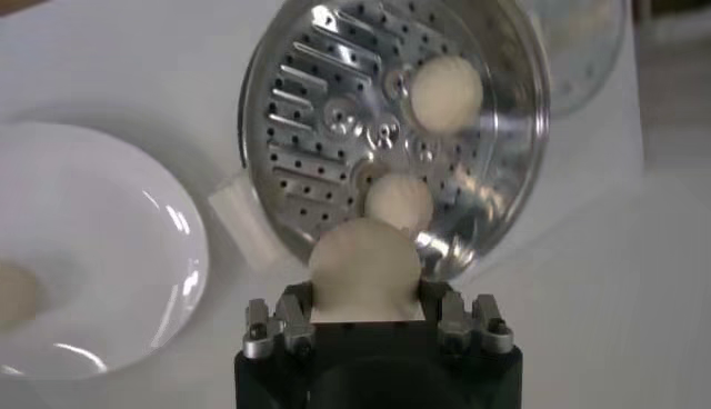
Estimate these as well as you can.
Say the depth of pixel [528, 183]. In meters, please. 0.377
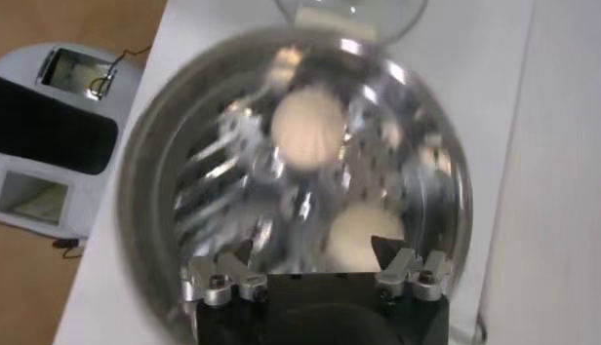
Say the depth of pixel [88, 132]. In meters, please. 0.874
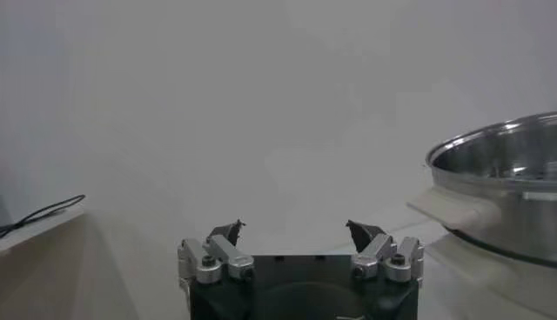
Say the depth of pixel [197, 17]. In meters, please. 0.563
